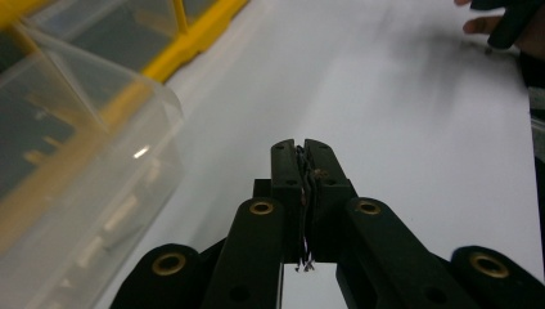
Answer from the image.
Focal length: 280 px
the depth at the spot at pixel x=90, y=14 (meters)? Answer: approximately 0.164 m
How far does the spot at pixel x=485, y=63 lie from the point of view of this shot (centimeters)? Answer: approximately 31.4 cm
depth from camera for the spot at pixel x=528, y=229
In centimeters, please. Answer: approximately 21.5 cm
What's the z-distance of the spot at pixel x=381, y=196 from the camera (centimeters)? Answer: approximately 22.0 cm
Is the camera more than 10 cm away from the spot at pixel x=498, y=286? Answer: no
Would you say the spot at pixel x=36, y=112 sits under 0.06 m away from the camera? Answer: no
